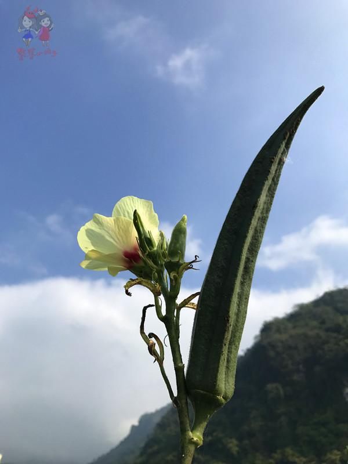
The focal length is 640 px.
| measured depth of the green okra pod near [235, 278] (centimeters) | 33 |
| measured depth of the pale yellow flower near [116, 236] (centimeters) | 37 |
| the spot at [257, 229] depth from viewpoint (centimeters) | 34 |
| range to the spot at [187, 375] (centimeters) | 32 |
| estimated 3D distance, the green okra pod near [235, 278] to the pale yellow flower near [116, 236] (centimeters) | 8 |
